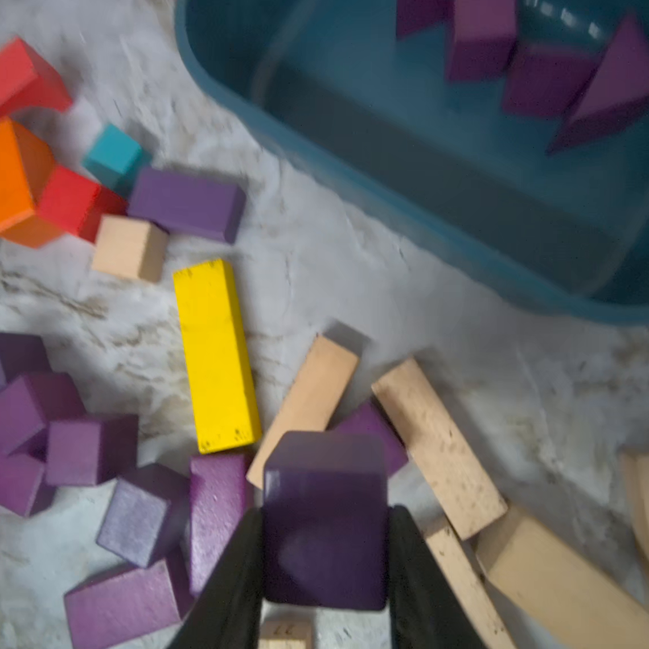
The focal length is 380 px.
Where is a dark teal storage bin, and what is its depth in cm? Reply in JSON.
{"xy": [628, 229], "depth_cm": 18.8}
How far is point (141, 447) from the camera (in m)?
0.211
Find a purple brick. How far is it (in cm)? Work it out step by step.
Position in the image: (324, 506)
Endpoints: (263, 520), (386, 521)
Apparent span = √((386 − 263)² + (521 − 520)²) = 123 px
Actual span ≈ 2.9 cm
Depth = focal length × actual span ÷ apparent span = 380 × 2.9 ÷ 123 = 9.0 cm
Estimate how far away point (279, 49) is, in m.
0.224
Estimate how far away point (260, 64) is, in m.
0.220
